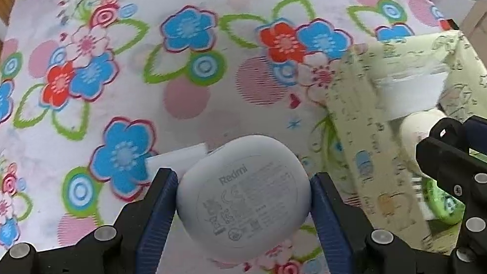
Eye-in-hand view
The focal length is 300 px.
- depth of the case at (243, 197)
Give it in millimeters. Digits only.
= 106
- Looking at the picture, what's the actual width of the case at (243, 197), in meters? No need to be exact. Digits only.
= 0.05
